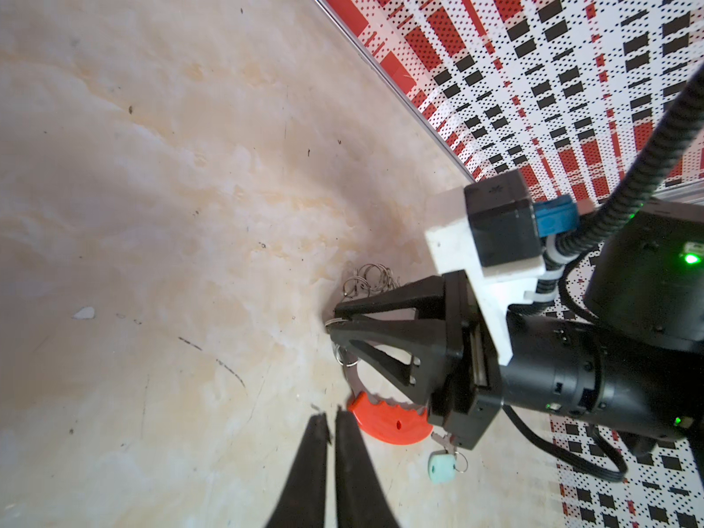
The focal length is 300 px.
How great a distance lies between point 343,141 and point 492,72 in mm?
304

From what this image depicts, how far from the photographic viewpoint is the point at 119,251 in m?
0.14

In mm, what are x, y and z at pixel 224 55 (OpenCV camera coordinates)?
(-92, -140, 205)

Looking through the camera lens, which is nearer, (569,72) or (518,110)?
(569,72)

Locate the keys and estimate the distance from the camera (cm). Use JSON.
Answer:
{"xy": [442, 466], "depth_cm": 31.1}

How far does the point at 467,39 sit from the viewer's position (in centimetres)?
40.7

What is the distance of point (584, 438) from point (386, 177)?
2.259ft

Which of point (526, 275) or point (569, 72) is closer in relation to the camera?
point (526, 275)

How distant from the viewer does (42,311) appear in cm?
11.4

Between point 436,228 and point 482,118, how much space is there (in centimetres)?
47.4

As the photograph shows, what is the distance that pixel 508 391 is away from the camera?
0.19 meters

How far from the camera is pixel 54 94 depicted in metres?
0.13

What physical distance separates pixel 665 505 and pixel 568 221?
74.8 cm

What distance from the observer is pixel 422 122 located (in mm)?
457

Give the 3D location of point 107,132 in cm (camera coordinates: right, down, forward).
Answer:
(-12.6, -6.3, 14.3)

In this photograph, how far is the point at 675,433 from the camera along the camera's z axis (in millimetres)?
175

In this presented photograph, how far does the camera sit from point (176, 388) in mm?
146

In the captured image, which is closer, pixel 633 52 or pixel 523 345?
pixel 523 345
